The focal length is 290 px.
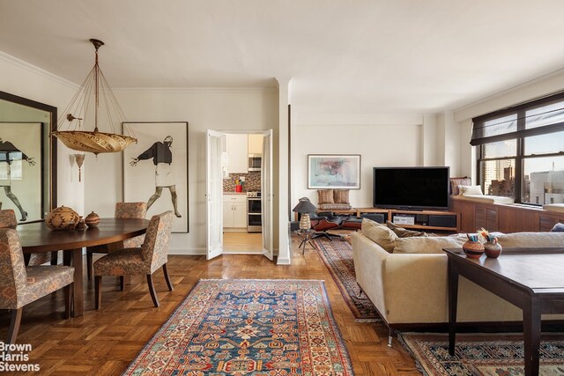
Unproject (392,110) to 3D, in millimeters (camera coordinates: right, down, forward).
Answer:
(2486, -1743, 6465)

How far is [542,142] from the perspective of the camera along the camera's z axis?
4.54 meters

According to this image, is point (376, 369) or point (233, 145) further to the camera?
point (233, 145)

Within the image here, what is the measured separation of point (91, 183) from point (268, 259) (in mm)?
3226

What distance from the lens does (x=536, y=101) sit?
4.53 metres

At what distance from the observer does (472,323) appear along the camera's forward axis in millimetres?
2160

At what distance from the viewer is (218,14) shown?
2572 mm

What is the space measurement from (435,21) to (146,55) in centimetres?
316

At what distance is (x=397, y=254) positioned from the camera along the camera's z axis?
86.7 inches

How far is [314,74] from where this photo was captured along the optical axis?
4.12 metres

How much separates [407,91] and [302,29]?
2.93 metres

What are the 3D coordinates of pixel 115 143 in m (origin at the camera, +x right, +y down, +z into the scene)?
(-1.70, -0.45, 2.93)

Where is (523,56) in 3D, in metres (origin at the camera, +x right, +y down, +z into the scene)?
(2.95, -1.60, 3.51)

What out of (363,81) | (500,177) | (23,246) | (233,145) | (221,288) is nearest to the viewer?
(23,246)

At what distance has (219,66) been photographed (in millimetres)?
3764

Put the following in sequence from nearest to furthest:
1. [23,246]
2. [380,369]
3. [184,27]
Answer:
[380,369]
[23,246]
[184,27]

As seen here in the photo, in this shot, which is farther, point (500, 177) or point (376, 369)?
point (500, 177)

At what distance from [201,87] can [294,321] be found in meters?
3.81

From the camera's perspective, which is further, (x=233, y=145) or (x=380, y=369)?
(x=233, y=145)

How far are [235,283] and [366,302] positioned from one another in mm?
1495

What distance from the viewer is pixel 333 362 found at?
1961 millimetres

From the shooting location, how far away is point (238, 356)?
2037 mm

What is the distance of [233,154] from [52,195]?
3881 millimetres
